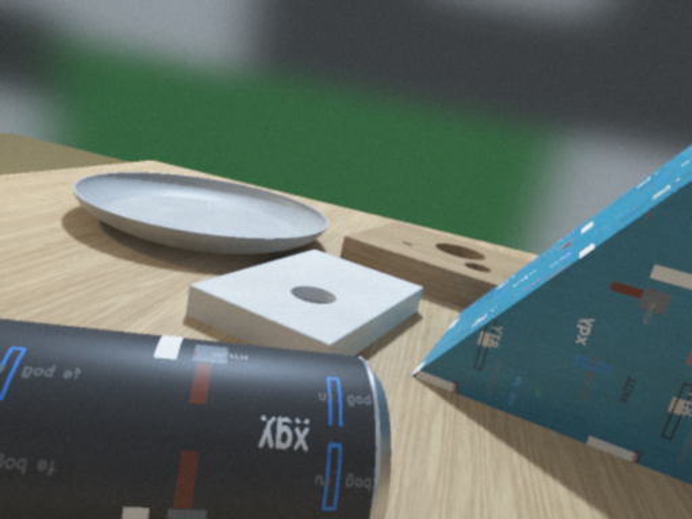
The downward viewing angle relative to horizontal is 16 degrees.
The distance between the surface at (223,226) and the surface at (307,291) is 0.149 m.
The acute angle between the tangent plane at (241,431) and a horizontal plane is 43 degrees.
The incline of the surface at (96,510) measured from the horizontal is 82 degrees.
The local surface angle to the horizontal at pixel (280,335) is 90 degrees.
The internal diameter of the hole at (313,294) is 0.025 m.
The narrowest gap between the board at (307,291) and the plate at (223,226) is 0.013 m.
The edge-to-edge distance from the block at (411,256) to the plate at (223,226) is 0.018 m.
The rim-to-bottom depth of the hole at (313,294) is 0.008 m.
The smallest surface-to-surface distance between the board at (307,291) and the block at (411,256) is 0.034 m.
